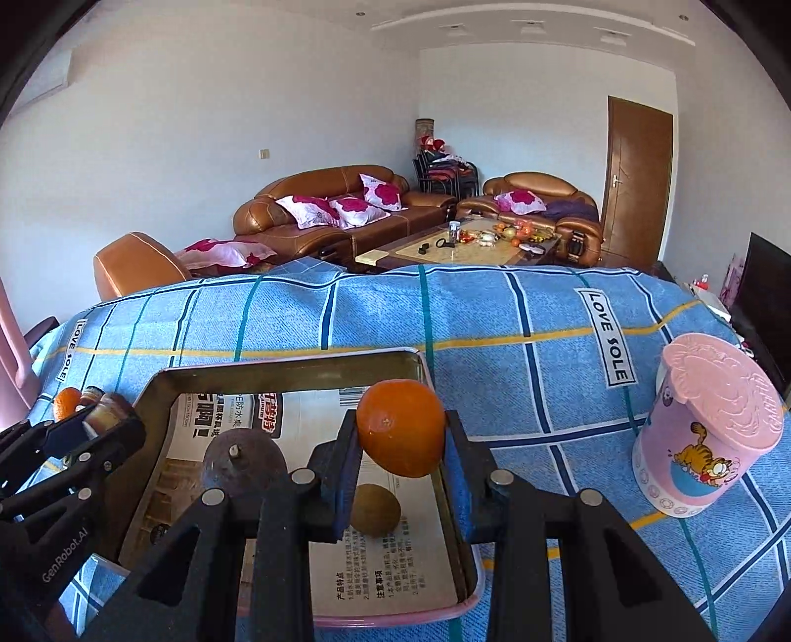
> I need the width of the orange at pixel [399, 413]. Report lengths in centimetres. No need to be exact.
I'd estimate 3cm.
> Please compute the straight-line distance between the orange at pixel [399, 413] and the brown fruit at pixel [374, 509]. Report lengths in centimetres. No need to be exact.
Looks like 6cm.
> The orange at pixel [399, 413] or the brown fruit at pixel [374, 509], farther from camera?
The brown fruit is the more distant one.
